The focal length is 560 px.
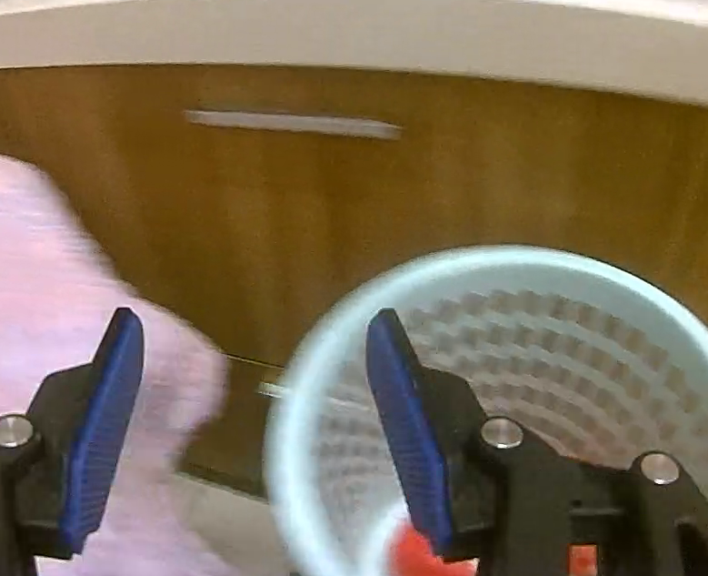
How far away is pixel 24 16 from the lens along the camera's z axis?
0.341 metres

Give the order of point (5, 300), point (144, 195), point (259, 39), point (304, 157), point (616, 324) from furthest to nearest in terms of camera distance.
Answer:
point (144, 195), point (304, 157), point (616, 324), point (259, 39), point (5, 300)

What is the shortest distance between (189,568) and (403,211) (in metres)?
0.279

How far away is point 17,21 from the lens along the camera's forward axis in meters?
0.346

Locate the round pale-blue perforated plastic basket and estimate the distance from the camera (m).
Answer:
(656, 343), 0.334 m

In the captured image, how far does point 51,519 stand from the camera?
6.4 centimetres

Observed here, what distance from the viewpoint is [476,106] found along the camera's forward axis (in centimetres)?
33.4

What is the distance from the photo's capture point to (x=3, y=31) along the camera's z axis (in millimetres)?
355

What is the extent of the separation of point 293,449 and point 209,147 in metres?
0.248

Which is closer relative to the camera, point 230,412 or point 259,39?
point 259,39

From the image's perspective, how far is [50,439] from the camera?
76mm

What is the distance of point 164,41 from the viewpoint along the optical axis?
33.5cm

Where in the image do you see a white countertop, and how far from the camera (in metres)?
[354,7], 0.293 metres

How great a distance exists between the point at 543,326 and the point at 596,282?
0.054 m

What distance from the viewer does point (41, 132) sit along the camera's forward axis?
0.443m

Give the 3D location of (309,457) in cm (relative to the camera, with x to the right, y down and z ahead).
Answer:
(-2.0, 8.7, 27.6)

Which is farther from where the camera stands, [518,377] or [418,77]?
[518,377]

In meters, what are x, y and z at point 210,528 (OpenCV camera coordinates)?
(-0.212, 0.394, 0.822)

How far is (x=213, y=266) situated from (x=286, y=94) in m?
0.204
